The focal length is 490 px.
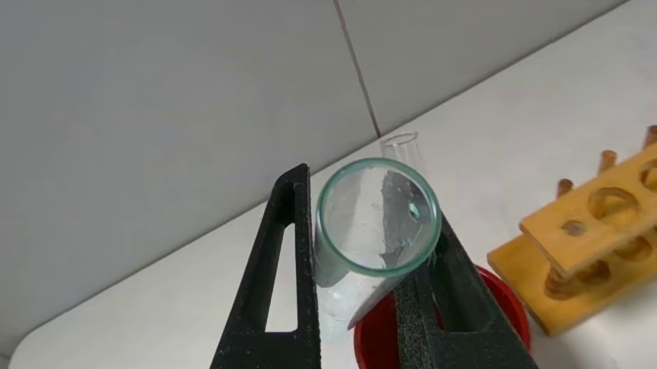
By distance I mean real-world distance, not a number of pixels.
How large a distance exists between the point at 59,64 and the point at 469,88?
0.331 metres

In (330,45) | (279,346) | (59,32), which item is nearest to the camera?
(279,346)

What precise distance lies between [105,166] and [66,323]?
170mm

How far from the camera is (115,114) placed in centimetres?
32.8

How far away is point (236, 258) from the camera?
41.0 centimetres

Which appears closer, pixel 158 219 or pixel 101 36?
pixel 101 36

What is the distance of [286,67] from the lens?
35.8 cm

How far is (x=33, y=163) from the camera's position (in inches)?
12.89

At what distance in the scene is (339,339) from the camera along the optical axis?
1.116 feet

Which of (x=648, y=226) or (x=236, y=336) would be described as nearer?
(x=236, y=336)

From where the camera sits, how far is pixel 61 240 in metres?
0.380

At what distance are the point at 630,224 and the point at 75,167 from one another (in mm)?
344

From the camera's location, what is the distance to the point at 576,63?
0.427m

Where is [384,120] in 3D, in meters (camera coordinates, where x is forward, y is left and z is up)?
(0.434, -0.048, 0.056)

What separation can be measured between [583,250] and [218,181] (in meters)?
0.271

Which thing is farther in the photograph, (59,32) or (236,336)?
(59,32)

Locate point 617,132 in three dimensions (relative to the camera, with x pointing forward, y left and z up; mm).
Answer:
(375, -215, 39)

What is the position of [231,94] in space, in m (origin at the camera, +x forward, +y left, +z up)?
(0.355, 0.071, 0.065)

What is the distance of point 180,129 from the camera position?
0.357 m

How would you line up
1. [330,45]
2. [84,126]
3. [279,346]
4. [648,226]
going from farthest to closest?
[330,45] > [84,126] > [648,226] > [279,346]

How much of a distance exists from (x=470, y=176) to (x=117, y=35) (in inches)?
10.71

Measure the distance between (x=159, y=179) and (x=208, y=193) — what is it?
45 millimetres

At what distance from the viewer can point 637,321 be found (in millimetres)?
293
